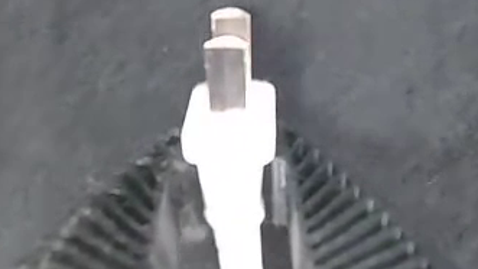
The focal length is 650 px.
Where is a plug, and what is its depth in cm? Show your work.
Position in the image: (233, 156)
Endpoints: (183, 152), (275, 156)
Size in pixels = sqrt((275 - 183)^2 + (156 - 152)^2) = 92 px
True size ≈ 1.6 cm
Distance from the camera = focal length * true size / size in pixels = 650 * 1.6 / 92 = 11.3 cm
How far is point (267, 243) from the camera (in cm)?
13.0
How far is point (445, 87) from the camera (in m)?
0.12
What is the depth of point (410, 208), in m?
0.13
